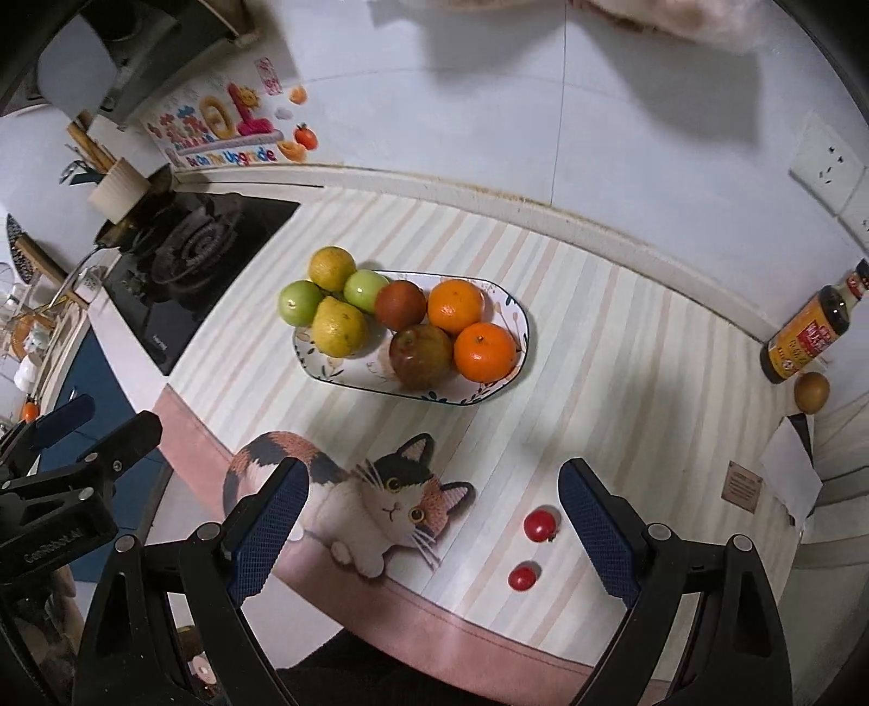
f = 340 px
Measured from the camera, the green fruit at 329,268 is 360 mm away.
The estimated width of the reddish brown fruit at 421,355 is 60 mm.
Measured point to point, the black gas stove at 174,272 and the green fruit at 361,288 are 467 mm apart.
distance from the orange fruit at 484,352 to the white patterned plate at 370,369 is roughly 132 mm
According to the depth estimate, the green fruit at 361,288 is 363 mm from the camera.
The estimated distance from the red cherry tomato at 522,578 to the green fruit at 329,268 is 378 mm.
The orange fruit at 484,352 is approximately 61 mm in width.
